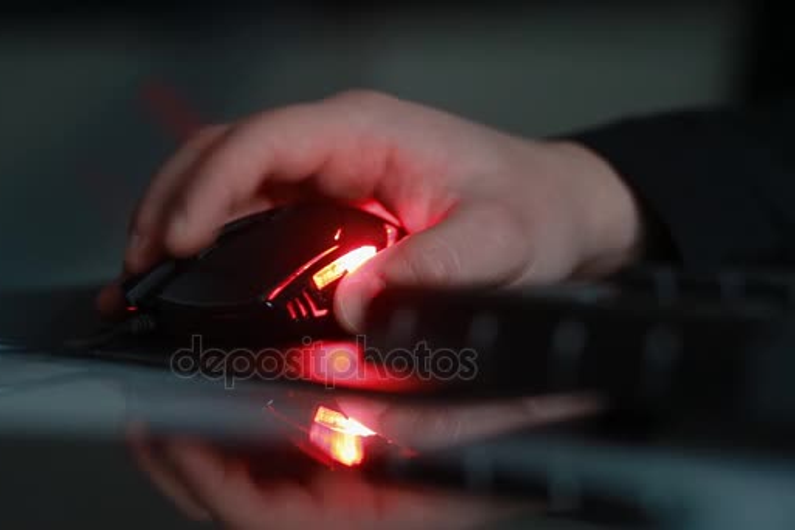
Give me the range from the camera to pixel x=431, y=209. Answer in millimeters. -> 489 mm.
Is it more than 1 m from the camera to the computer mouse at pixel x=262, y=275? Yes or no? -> No.
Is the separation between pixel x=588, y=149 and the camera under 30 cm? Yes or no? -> No.
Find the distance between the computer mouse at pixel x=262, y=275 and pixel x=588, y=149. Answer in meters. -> 0.224 m.
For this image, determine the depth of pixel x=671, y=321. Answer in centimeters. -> 33.2 cm.
